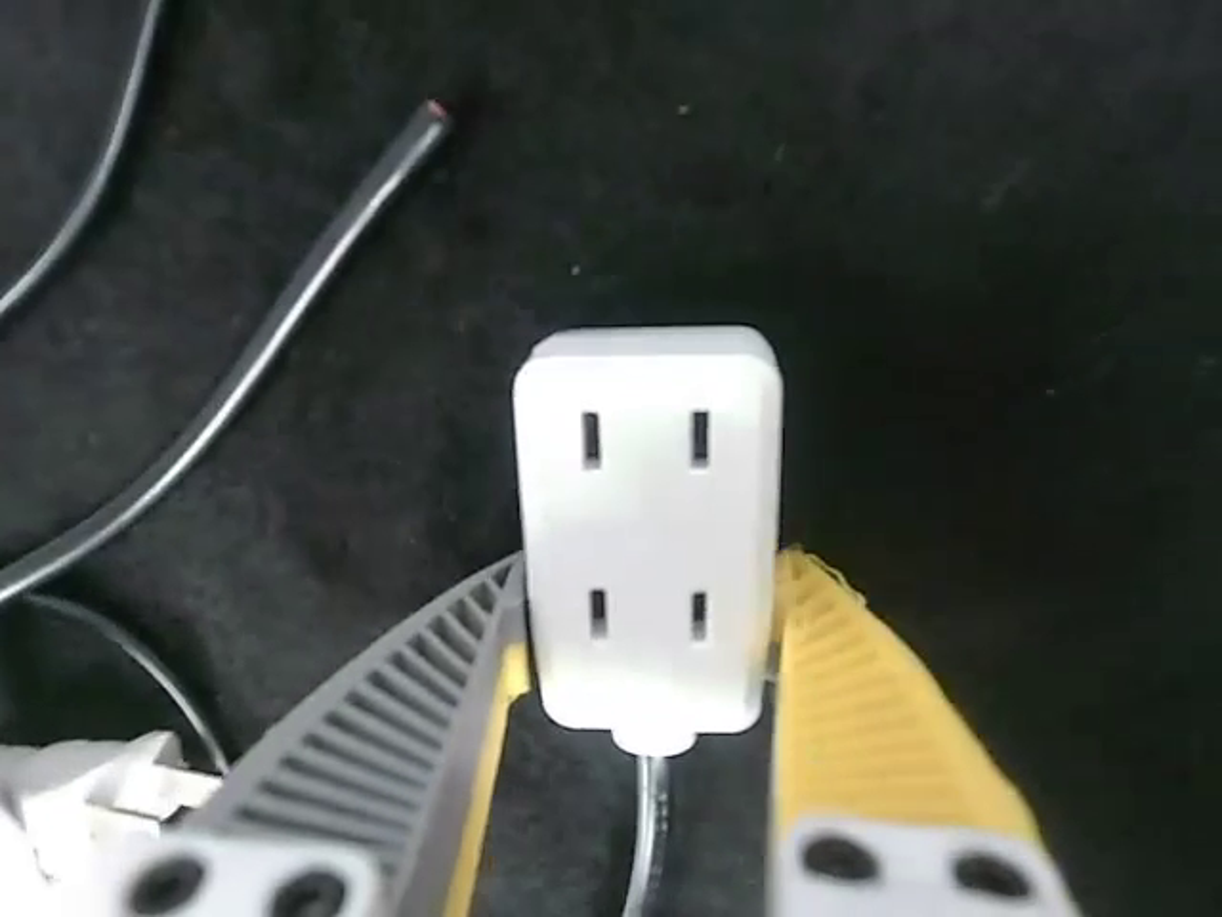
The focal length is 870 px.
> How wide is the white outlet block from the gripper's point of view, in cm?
3.1 cm
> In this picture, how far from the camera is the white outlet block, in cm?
10.4 cm
